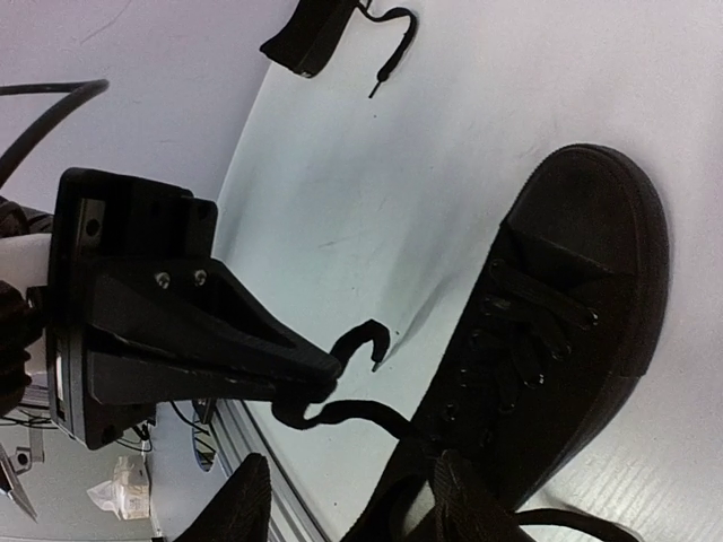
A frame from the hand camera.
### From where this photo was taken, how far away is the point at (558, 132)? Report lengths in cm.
19.0

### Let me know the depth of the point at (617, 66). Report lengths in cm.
16.2

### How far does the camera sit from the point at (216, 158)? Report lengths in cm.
59.9

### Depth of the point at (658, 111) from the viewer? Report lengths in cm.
14.4

